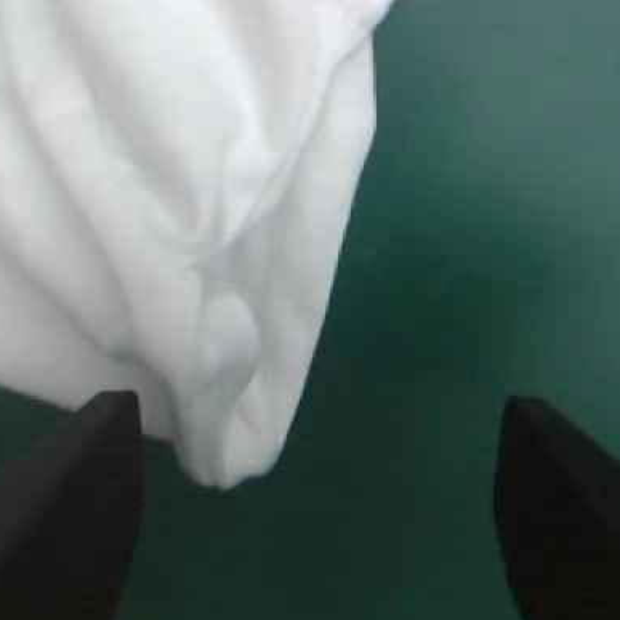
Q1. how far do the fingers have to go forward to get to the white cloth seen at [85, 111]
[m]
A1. I'd say 0.037m.

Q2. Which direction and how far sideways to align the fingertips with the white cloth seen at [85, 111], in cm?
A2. Estimate: 4.1cm to the left.

